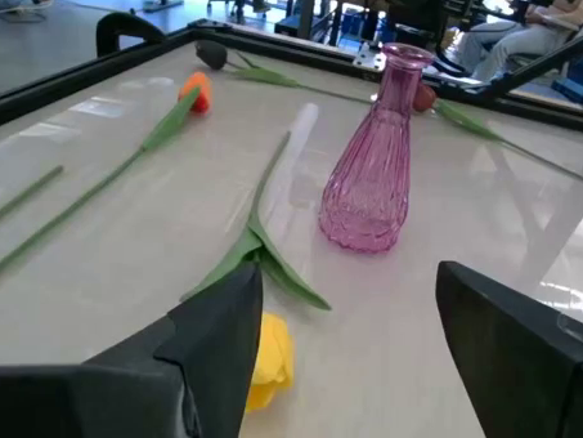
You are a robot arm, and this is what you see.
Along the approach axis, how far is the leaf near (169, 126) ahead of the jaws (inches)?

Approximately 13.0 in

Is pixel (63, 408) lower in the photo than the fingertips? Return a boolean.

True

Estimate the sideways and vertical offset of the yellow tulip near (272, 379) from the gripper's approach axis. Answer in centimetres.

Left 2.9 cm / down 8.7 cm

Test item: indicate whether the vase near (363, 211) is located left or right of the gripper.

Right

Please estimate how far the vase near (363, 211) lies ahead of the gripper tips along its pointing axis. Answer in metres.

Approximately 0.197 m

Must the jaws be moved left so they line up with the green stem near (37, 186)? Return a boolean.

True

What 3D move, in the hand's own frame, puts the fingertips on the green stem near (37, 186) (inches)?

Left 8.9 in / down 1.5 in / forward 8.5 in

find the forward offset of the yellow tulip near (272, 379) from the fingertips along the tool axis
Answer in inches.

Approximately 2.4 in

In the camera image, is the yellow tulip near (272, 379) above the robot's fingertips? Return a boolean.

False

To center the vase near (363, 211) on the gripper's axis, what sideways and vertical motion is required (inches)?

Right 1.1 in / down 2.1 in

